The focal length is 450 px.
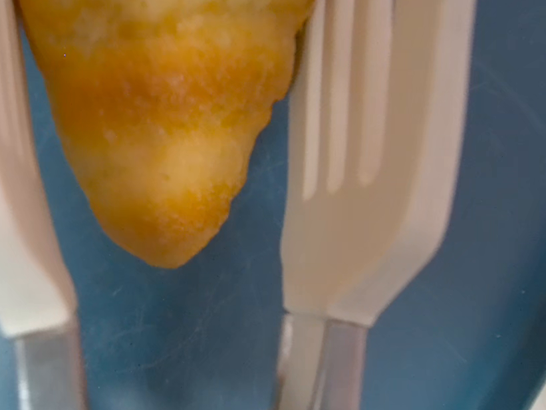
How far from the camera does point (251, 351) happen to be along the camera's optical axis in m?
0.13

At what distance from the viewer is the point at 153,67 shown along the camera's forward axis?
0.07 m

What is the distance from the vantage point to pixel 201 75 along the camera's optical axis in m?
0.07

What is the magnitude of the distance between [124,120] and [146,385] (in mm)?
76

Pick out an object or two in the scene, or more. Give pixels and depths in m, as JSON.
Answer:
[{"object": "croissant", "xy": [161, 65], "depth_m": 0.067}]

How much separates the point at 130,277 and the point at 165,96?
0.186ft

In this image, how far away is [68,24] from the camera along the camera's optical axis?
6.5 cm

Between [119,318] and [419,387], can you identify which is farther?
[419,387]

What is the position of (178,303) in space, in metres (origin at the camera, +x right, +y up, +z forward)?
(-0.026, -0.025, 0.117)

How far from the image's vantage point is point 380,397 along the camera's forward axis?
0.15 metres

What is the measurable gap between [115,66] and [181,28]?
1.1cm

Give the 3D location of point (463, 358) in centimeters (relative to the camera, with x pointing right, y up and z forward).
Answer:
(6.0, -4.7, 15.7)

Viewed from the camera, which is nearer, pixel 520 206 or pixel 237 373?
pixel 237 373

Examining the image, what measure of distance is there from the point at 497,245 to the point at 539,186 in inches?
0.82

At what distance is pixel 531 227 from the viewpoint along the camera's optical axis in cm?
15.9

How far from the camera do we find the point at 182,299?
0.384ft

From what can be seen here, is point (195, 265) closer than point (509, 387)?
Yes

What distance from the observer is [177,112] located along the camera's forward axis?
71 millimetres
